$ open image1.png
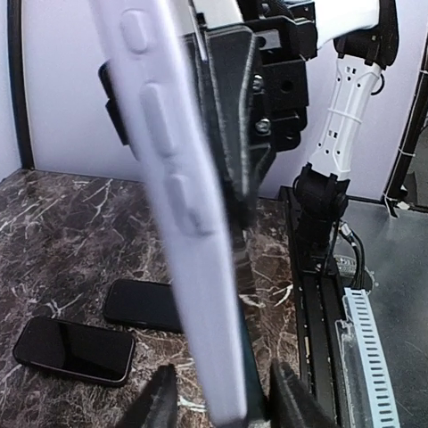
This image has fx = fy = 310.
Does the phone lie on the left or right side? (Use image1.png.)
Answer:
left
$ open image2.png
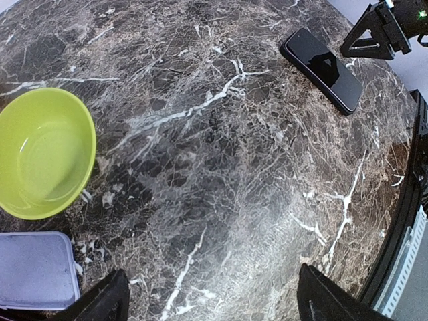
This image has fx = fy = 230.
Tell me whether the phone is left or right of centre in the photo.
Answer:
right
